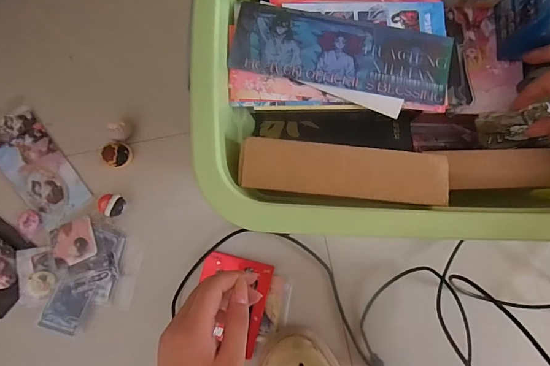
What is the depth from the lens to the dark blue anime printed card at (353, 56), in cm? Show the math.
Edges: (230, 44), (447, 84)
Real size parallel to the image plane ≈ 18.3 cm
Apparent size = √((447 − 230)² + (84 − 44)²) = 221 px
Focal length ≈ 360 px
Depth = focal length × real size / apparent size = 360 × 18.3 / 221 = 29.8 cm
